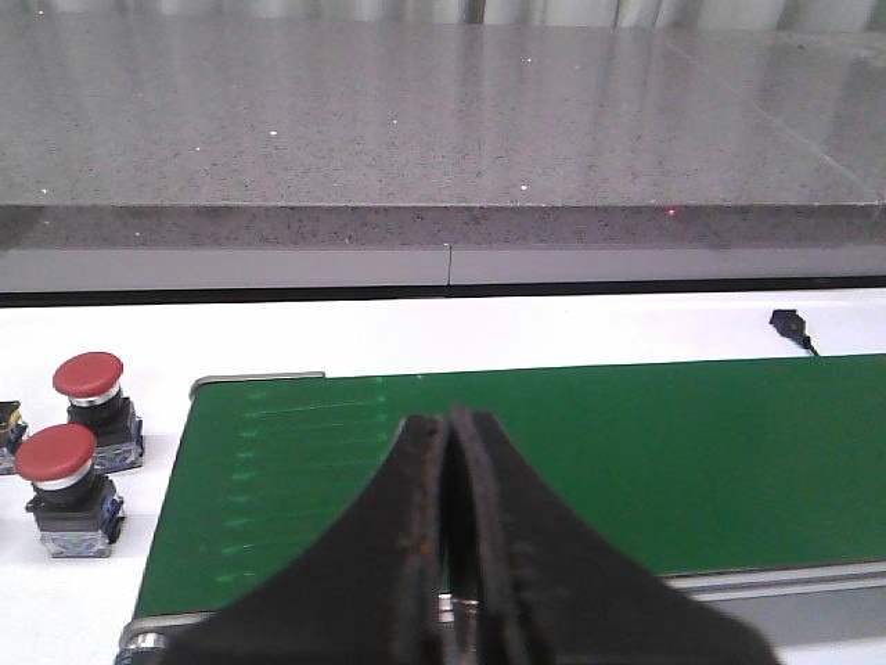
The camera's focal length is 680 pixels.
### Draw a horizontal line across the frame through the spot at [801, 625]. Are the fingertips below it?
Nope.

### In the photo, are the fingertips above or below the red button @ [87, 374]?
In the photo, the fingertips are below the red button @ [87, 374].

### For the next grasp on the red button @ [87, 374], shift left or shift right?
Left, I think.

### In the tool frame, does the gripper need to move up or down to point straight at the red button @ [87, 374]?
Move the gripper down.

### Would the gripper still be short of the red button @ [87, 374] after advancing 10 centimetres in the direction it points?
Yep.

